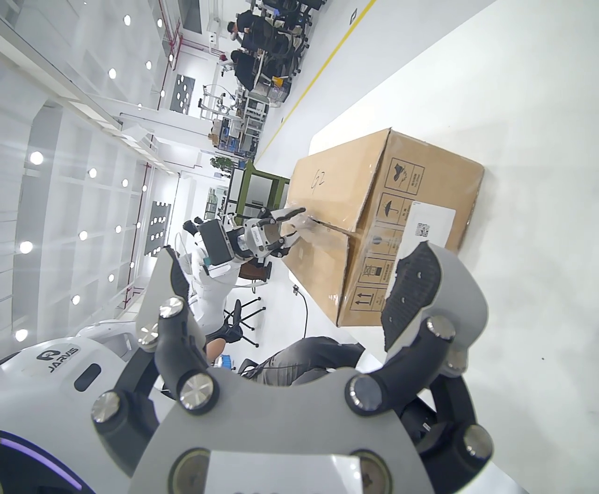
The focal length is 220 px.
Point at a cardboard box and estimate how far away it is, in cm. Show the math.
Pixel: (383, 192)
Edges: (334, 323), (404, 135)
Apparent span = √((404 - 334)² + (323 - 135)²) = 201 px
Real span ≈ 23.7 cm
Depth = focal length × real span / apparent span = 220 × 23.7 / 201 = 25.9 cm
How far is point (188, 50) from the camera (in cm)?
561.6
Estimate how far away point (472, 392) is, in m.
0.260
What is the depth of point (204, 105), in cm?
571.4
